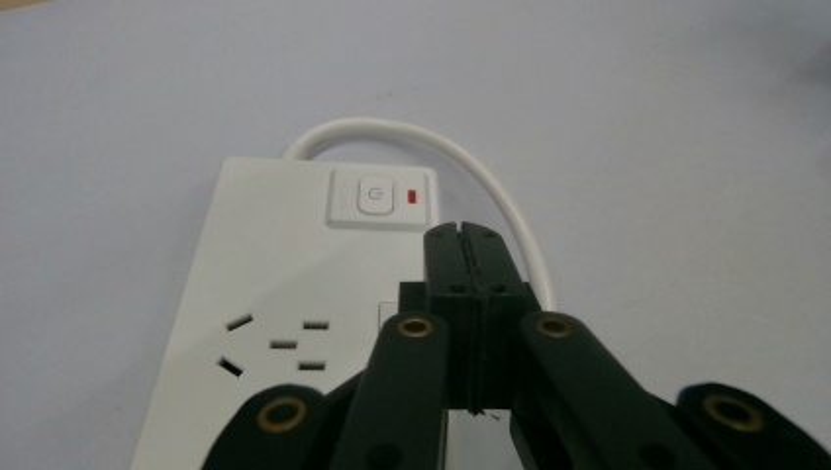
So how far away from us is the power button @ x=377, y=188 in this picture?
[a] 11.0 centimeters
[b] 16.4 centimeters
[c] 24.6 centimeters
b
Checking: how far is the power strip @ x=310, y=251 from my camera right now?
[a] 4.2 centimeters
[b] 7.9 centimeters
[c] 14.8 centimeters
c
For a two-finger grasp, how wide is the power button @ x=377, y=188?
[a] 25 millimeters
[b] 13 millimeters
b
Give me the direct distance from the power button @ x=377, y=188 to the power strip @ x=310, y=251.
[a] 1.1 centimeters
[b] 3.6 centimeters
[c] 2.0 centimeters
b
